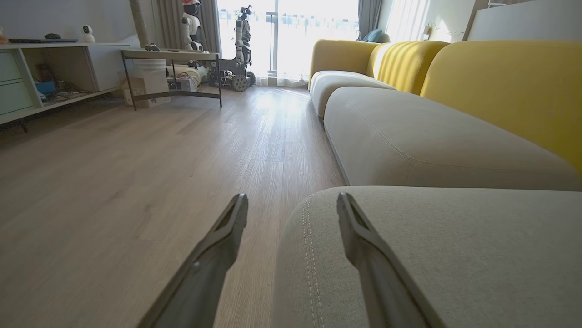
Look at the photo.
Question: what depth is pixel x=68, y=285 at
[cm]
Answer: 56.1

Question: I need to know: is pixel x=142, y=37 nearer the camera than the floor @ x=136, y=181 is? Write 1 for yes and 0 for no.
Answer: 0

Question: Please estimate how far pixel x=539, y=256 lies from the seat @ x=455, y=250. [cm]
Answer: 10.0

